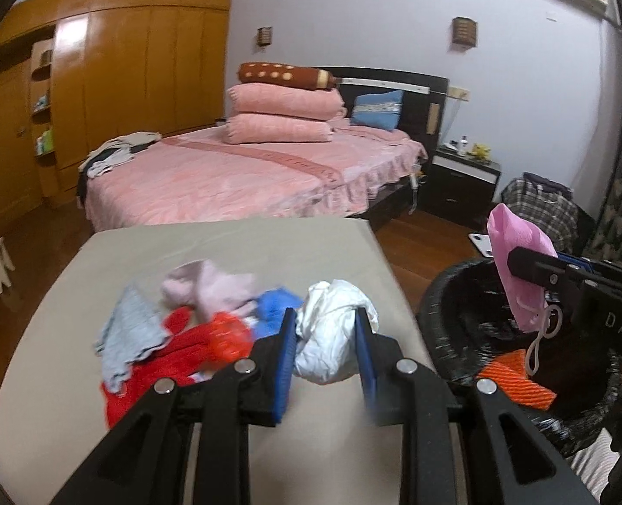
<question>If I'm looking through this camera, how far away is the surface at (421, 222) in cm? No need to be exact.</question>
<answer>about 166 cm</answer>
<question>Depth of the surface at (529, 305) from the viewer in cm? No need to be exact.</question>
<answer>about 12 cm</answer>
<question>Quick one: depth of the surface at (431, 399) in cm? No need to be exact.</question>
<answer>about 6 cm</answer>
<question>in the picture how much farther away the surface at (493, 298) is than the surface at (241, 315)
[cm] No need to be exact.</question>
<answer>about 15 cm</answer>
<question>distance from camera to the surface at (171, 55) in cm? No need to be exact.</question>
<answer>about 220 cm</answer>
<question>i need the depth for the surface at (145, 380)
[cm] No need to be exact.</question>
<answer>about 16 cm</answer>
